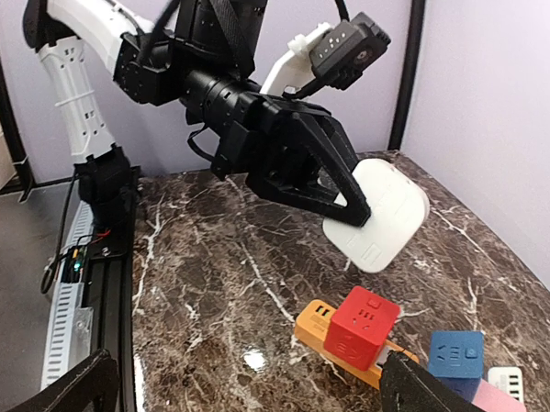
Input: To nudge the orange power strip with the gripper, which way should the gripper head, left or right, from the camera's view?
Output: right
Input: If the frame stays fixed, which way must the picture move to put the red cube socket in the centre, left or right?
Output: left
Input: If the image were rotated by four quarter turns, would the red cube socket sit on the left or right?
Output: right
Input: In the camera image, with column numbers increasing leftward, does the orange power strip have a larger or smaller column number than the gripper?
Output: smaller
